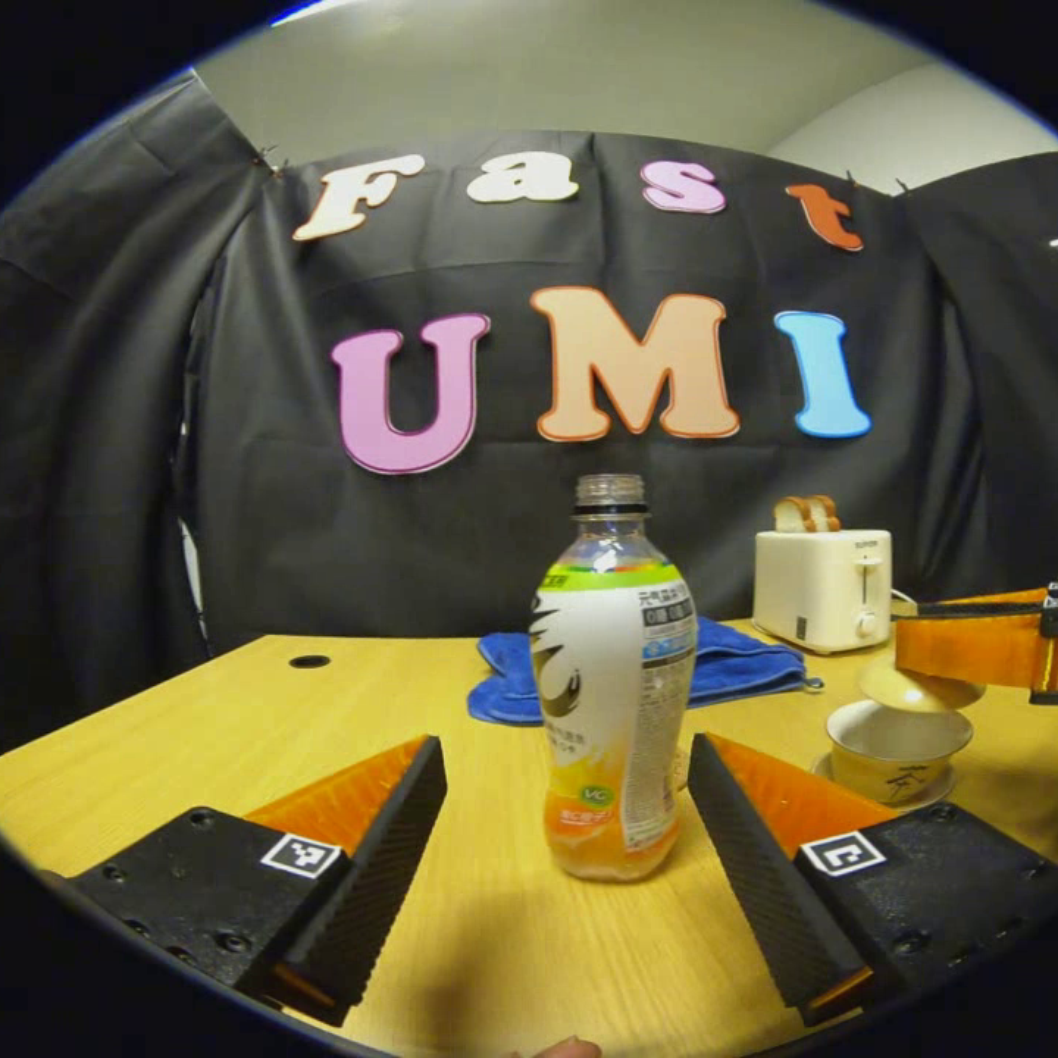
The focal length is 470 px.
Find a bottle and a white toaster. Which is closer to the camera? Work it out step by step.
Bottle: at (610, 612), depth ≈ 15.3 cm
White toaster: at (820, 575), depth ≈ 49.1 cm
Compare the depths: 15.3 < 49.1
Closer: bottle
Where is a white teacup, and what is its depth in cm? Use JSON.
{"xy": [885, 776], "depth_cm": 17.1}
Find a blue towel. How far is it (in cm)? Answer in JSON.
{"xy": [741, 666], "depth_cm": 43.4}
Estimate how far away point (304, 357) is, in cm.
67.2
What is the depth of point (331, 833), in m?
0.075
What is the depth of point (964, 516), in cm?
77.9
